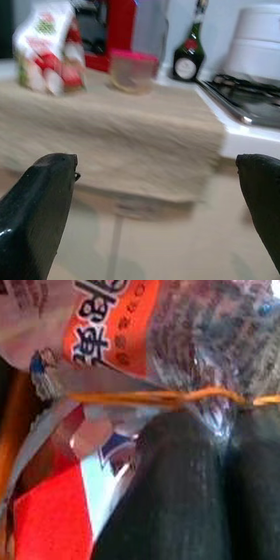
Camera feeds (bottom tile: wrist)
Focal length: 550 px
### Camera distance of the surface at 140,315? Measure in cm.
9.3 cm

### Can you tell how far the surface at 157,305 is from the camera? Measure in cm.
9.1 cm

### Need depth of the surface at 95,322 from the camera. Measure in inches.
3.8 in

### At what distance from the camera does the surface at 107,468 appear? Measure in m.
0.102 m

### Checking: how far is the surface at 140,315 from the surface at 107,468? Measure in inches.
1.1 in

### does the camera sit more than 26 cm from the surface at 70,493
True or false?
false

